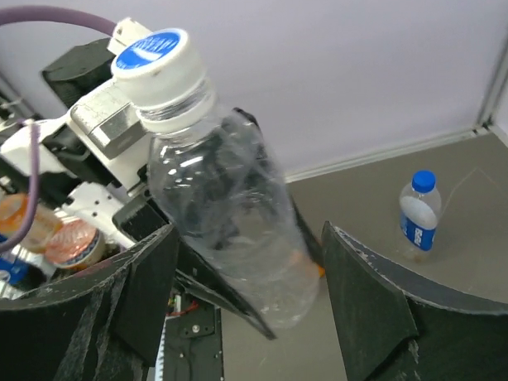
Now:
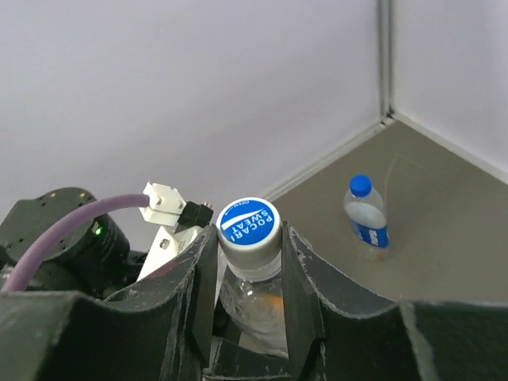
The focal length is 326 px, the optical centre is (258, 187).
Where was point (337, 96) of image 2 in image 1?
[435, 89]
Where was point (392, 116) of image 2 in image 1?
[488, 127]
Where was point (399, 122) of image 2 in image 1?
[493, 136]
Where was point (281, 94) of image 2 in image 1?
[378, 69]
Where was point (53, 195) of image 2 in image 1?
moved
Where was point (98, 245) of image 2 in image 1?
moved
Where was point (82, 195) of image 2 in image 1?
moved
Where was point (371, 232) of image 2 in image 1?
[418, 231]
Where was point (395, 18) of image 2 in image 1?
out of view
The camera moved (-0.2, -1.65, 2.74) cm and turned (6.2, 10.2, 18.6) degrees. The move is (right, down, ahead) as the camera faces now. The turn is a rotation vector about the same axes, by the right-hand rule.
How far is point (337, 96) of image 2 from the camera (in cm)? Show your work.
In image 1: (435, 89)
Lens distortion: small
With the camera's turn undone = (435, 89) rotated by (-6.2, -10.2, -18.6) degrees = (332, 94)
Parallax in x = 332 − 337 = -5 px, too small to triangulate
Depth by eye ≈ 81.0 cm
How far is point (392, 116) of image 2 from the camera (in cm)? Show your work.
In image 1: (488, 127)
Lens distortion: small
With the camera's turn undone = (488, 127) rotated by (-6.2, -10.2, -18.6) degrees = (386, 113)
Parallax in x = 386 − 392 = -6 px, too small to triangulate
Depth by eye ≈ 89.1 cm
